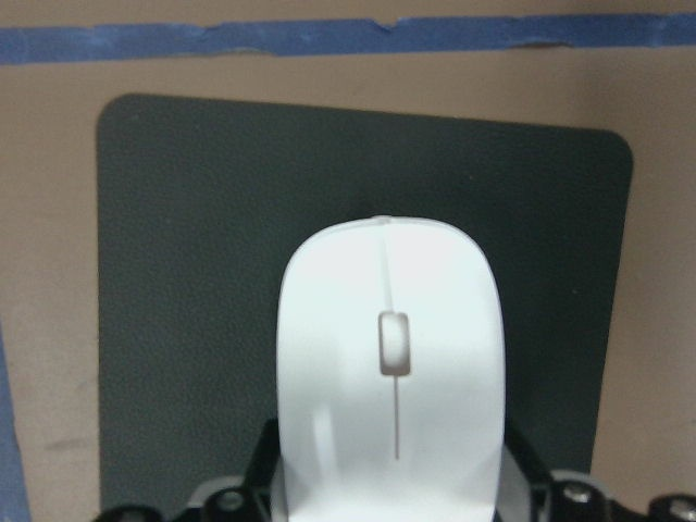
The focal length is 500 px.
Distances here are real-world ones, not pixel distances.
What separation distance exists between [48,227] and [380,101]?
0.11 metres

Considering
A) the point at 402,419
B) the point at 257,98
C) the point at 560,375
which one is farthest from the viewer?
the point at 560,375

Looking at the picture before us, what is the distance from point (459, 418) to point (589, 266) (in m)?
0.07

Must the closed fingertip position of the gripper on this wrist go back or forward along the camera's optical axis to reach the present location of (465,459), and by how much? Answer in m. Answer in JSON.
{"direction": "back", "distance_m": 0.028}

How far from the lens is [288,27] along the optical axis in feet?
0.48

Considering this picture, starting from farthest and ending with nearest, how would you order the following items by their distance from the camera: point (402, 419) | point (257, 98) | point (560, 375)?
point (560, 375) → point (257, 98) → point (402, 419)

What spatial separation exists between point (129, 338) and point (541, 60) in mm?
154

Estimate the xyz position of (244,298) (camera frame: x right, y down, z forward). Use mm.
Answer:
(-35, 13, 158)

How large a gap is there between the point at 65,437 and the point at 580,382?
170 mm

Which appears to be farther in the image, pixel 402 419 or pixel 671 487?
pixel 671 487

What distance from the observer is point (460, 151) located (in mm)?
158

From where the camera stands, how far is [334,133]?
0.503 feet

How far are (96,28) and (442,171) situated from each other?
10.9 cm

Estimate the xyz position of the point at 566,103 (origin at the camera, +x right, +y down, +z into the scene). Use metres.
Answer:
(0.067, -0.048, 0.158)

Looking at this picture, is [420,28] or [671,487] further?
[671,487]

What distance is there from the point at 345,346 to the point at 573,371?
9.1 cm

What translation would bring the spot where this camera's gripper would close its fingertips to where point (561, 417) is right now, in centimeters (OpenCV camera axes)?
(6.1, -0.5, 1.3)

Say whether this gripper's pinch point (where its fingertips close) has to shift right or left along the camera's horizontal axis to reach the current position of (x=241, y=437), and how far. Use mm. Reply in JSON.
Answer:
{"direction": "left", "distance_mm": 48}

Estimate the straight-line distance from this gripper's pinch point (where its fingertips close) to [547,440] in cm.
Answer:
5.8

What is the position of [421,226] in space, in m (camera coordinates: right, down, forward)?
(0.017, -0.008, 0.132)

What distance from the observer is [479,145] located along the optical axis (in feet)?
0.52

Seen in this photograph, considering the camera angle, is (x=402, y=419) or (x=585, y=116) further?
(x=585, y=116)

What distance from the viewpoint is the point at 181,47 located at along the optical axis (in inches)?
5.73

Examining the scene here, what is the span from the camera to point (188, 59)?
14.6 cm

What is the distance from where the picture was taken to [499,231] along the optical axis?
0.16 metres

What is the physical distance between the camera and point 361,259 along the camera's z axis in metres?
0.13

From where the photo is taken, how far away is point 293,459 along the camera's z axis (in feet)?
0.42
